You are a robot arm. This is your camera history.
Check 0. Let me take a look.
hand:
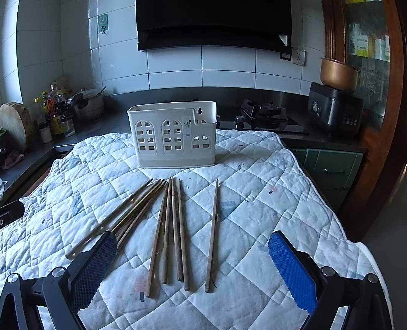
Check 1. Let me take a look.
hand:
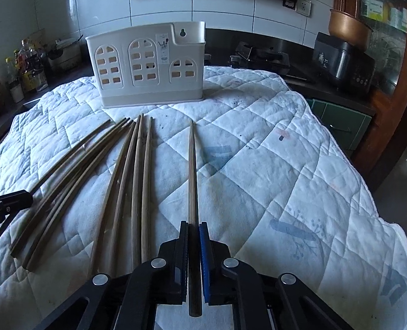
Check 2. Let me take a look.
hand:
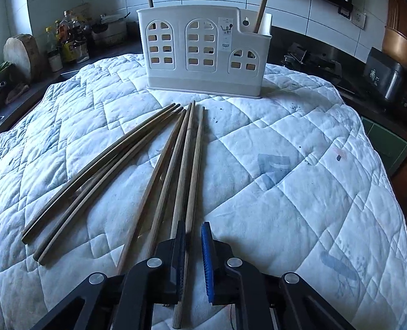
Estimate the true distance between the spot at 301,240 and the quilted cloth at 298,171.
About 7.6 centimeters, straight-line.

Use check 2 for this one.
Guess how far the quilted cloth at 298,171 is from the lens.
Roughly 17.8 centimeters.

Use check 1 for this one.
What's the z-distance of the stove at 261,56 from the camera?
Approximately 67.6 centimeters.

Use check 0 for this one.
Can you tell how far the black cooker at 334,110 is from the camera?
70.0 centimeters, roughly.

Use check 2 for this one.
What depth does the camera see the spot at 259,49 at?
It's about 22.0 centimeters away.

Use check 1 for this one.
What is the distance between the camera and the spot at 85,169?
Its depth is about 18.6 centimeters.

